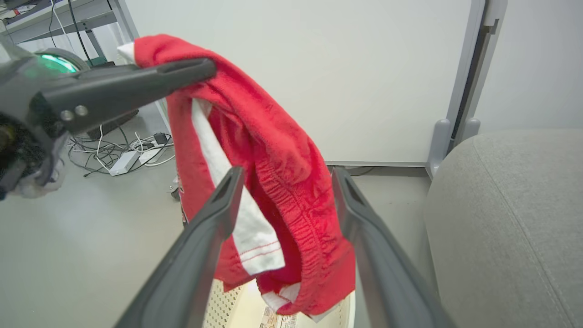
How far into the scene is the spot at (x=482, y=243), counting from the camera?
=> 28.4 cm.
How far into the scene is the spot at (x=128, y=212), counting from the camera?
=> 90.3 cm.
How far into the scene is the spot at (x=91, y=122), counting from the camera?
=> 9.7 cm.
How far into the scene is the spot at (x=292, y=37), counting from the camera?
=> 62.7 cm.
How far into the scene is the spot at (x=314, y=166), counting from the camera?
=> 14.9 cm.
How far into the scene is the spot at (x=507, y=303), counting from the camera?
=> 22.3 cm.
